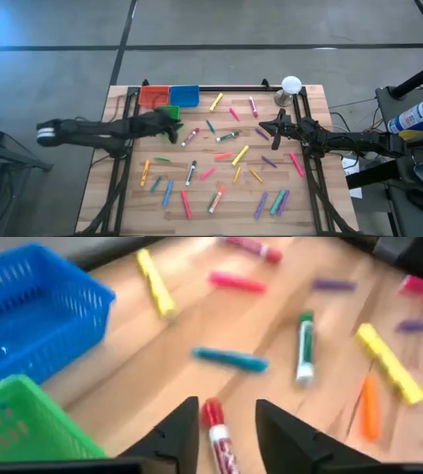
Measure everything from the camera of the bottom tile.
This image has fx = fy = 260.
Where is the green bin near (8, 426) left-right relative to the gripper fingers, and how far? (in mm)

left 151

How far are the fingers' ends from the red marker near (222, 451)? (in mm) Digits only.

117

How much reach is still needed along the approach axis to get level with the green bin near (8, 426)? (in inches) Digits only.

2.2

